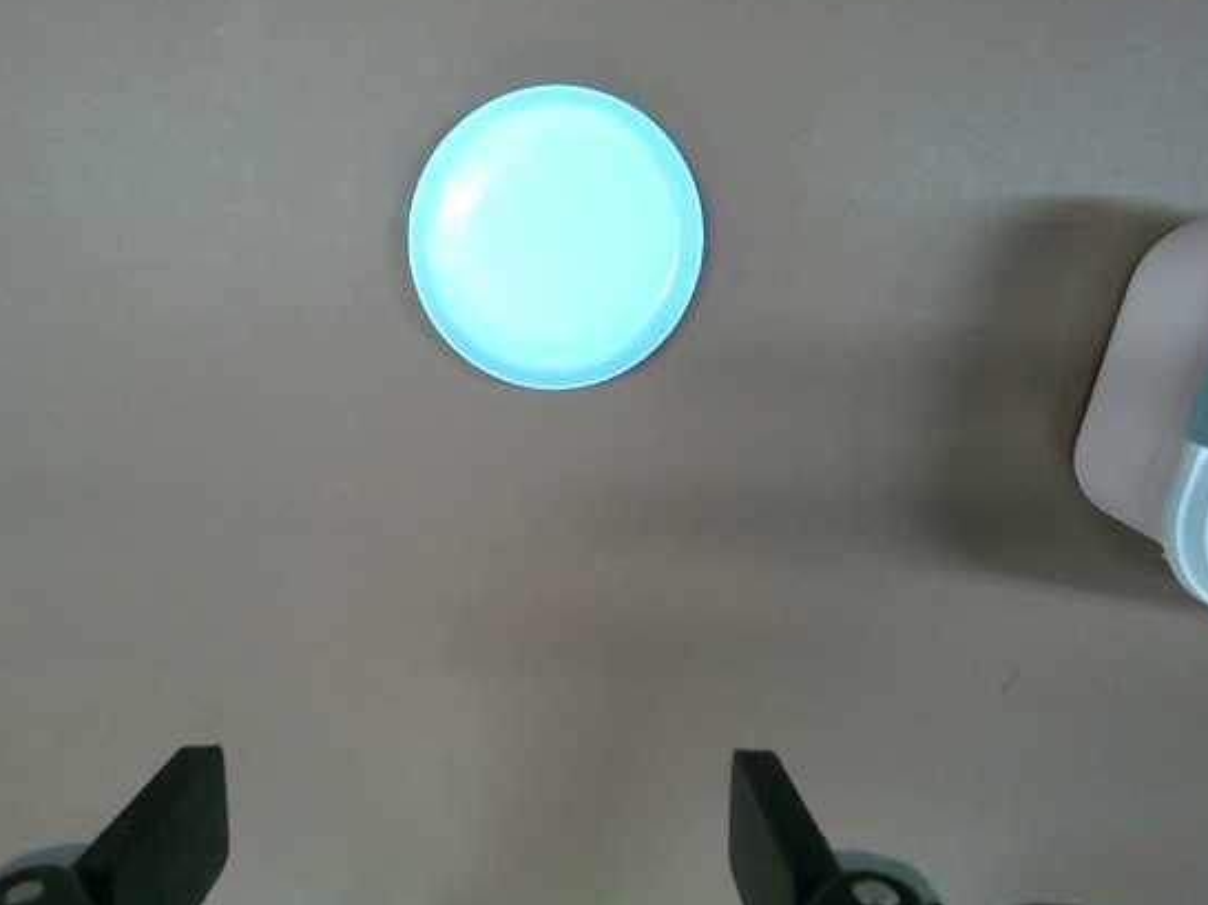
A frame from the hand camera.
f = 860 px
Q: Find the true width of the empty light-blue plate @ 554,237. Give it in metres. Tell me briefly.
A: In reality, the empty light-blue plate @ 554,237 is 0.185 metres wide.
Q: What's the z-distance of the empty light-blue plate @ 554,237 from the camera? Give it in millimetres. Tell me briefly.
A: The empty light-blue plate @ 554,237 sits 546 millimetres from the camera.
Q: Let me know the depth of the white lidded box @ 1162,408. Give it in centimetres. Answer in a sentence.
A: Looking through the camera, the white lidded box @ 1162,408 is about 48.3 centimetres away.
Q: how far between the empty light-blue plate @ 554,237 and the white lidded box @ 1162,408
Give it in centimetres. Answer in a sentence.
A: The vector from the empty light-blue plate @ 554,237 to the white lidded box @ 1162,408 has a length of 36.8 centimetres.
